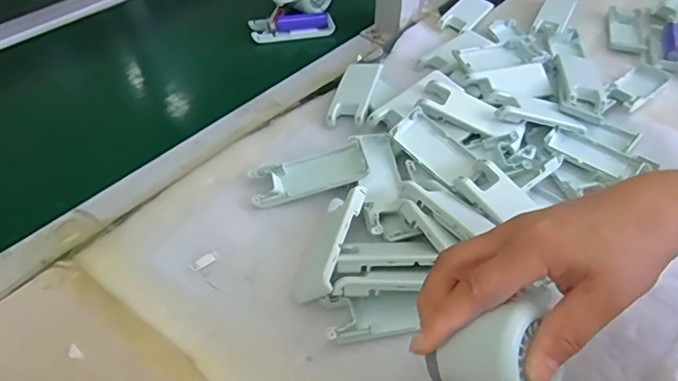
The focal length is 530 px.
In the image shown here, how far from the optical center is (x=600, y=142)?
0.50 metres

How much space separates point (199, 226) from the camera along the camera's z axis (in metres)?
0.43

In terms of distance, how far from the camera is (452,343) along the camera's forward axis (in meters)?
0.27

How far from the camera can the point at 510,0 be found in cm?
72.4

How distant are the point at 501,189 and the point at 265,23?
38.3 cm

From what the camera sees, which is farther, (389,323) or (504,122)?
(504,122)

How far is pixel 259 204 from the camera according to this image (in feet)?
1.46

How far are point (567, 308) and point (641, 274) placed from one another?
0.04 metres

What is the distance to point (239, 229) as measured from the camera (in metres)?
0.43

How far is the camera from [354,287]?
1.219ft

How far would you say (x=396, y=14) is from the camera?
2.090 feet

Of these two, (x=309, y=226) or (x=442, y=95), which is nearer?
(x=309, y=226)

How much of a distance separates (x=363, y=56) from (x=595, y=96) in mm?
259

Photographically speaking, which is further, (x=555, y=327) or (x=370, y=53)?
(x=370, y=53)

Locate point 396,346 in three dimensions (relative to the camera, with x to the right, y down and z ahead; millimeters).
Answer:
(40, 108, 365)

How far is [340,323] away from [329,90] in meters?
0.27

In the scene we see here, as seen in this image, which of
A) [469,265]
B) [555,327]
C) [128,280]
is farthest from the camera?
[128,280]

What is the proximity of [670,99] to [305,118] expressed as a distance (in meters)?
0.39

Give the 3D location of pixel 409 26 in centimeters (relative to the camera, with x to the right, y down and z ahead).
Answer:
(8.8, -20.4, 65.3)

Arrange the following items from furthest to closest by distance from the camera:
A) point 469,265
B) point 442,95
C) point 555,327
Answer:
1. point 442,95
2. point 469,265
3. point 555,327

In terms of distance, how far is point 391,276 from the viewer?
38.1 cm

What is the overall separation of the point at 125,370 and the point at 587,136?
0.45 metres

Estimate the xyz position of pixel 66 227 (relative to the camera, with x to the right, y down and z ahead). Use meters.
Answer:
(-0.227, 0.031, 0.437)
